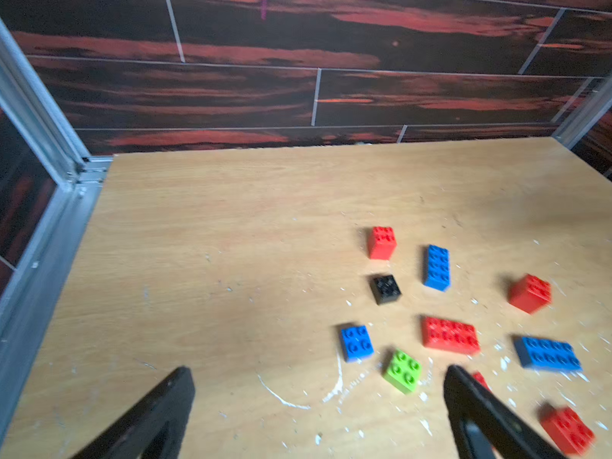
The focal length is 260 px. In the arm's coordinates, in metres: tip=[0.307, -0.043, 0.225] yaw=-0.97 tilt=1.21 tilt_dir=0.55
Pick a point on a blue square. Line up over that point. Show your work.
Blue square: pixel (355, 338)
Spot straight below the gripper: (286, 441)
Gap right in the image: about 0.078 m
Gap up in the image: about 0.091 m
Image right, in the arm's axes = (cos(yaw), sin(yaw)) = (cos(-0.97), sin(-0.97)) = (0.565, -0.825)
Image up, in the arm's axes = (-sin(yaw), cos(yaw)) = (0.825, 0.565)
Move = gap right * image right + gap up * image up = 0.078 * (0.565, -0.825) + 0.091 * (0.825, 0.565) = (0.119, -0.013) m
Target = tip + move = (0.307, -0.043) + (0.119, -0.013) = (0.426, -0.056) m
Distance to move = sqrt(0.119^2 + (-0.013)^2) = 0.120 m
Lined up already (within 0.02 m)? 0.120 >= 0.02, so no
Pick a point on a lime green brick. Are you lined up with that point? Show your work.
Lime green brick: pixel (401, 375)
Spot straight below the gripper: (286, 441)
Gap right in the image: about 0.127 m
Gap up in the image: about 0.054 m
Image right, in the arm's axes = (cos(yaw), sin(yaw)) = (cos(-0.97), sin(-0.97)) = (0.565, -0.825)
Image up, in the arm's axes = (-sin(yaw), cos(yaw)) = (0.825, 0.565)
Move = gap right * image right + gap up * image up = 0.127 * (0.565, -0.825) + 0.054 * (0.825, 0.565) = (0.116, -0.074) m
Target = tip + move = (0.307, -0.043) + (0.116, -0.074) = (0.423, -0.117) m
Distance to move = sqrt(0.116^2 + (-0.074)^2) = 0.138 m
Lined up (within 0.02 m)? 0.138 >= 0.02, so no
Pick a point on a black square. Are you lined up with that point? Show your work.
Black square: pixel (386, 290)
Spot straight below the gripper: (286, 441)
Gap right in the image: about 0.126 m
Gap up in the image: about 0.151 m
Image right, in the arm's axes = (cos(yaw), sin(yaw)) = (cos(-0.97), sin(-0.97)) = (0.565, -0.825)
Image up, in the arm's axes = (-sin(yaw), cos(yaw)) = (0.825, 0.565)
Move = gap right * image right + gap up * image up = 0.126 * (0.565, -0.825) + 0.151 * (0.825, 0.565) = (0.196, -0.019) m
Target = tip + move = (0.307, -0.043) + (0.196, -0.019) = (0.503, -0.062) m
Distance to move = sqrt(0.196^2 + (-0.019)^2) = 0.197 m
Lined up (within 0.02 m)? 0.197 >= 0.02, so no
